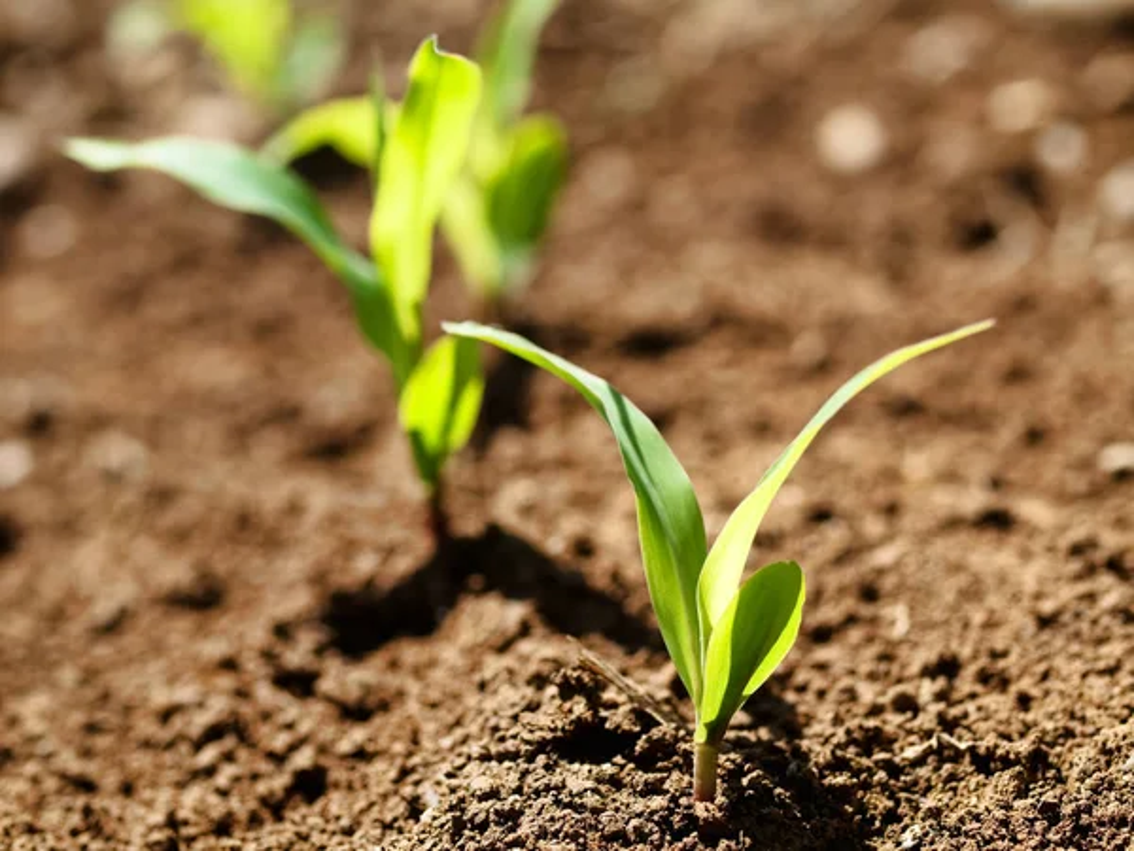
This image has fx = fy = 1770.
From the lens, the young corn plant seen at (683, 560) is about 312 mm away.
